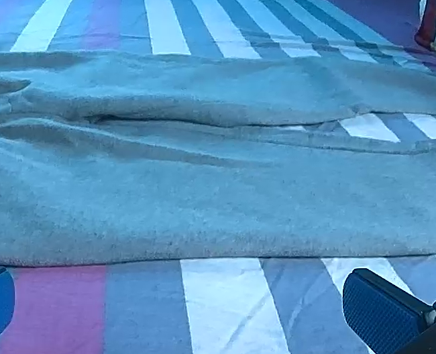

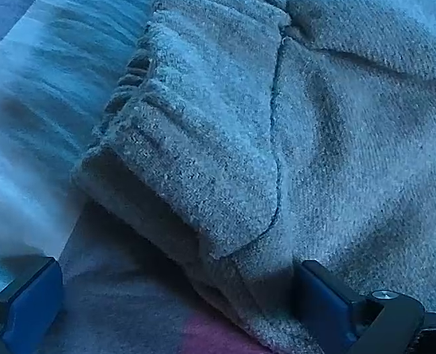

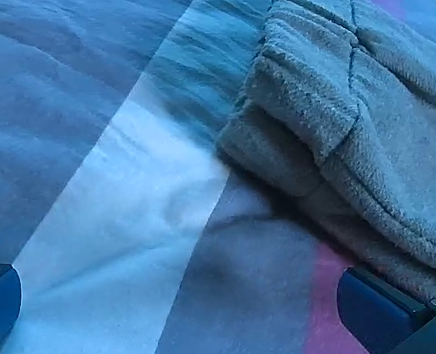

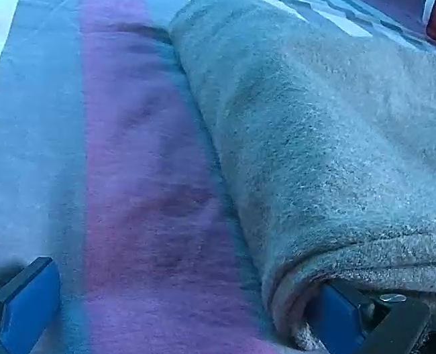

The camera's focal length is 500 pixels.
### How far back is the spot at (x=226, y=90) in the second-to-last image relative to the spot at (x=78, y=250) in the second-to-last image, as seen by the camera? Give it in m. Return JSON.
{"result_m": 0.074}

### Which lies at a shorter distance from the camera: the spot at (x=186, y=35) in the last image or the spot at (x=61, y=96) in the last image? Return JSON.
{"result": "spot at (x=61, y=96) in the last image"}

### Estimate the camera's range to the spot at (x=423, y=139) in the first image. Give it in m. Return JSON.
{"result_m": 0.486}

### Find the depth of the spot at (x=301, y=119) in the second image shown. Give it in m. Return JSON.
{"result_m": 0.145}

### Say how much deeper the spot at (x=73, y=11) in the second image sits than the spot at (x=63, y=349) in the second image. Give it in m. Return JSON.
{"result_m": 0.060}

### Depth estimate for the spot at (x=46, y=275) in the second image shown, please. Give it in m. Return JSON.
{"result_m": 0.111}

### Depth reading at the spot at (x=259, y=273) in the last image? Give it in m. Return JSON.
{"result_m": 0.157}

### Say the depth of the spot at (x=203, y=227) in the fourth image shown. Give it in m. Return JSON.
{"result_m": 0.180}

